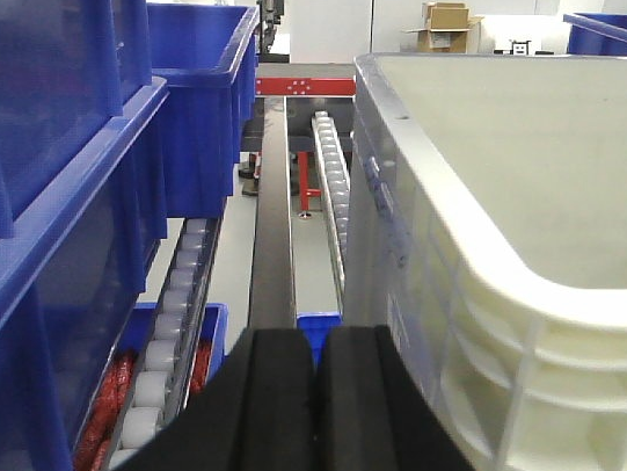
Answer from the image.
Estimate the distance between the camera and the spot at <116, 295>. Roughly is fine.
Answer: The camera is 448 mm from the spot at <116, 295>.
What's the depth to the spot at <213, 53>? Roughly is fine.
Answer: Somewhere near 955 mm.
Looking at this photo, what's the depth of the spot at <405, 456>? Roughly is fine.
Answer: Maybe 79 mm.
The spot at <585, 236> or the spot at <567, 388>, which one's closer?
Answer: The spot at <567, 388>.
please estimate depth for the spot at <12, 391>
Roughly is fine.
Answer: About 274 mm.
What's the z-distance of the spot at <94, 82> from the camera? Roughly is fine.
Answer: Roughly 381 mm from the viewpoint.
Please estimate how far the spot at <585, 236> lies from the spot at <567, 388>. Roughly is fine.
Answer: approx 335 mm
